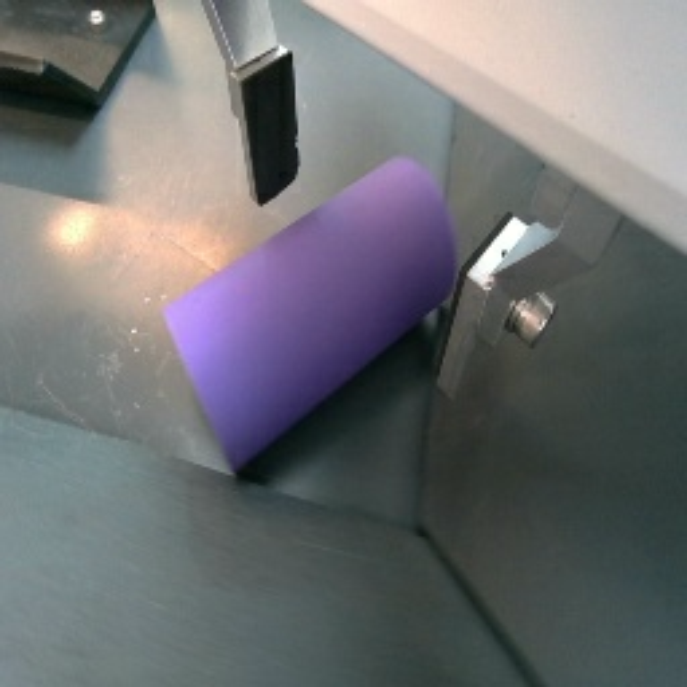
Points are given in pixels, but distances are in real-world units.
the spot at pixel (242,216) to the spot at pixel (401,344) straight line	0.095 m
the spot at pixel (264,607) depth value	0.106 m
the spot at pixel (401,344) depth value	0.183 m
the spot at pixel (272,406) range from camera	0.135 m
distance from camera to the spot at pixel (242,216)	0.212 m
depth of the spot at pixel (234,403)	0.129 m
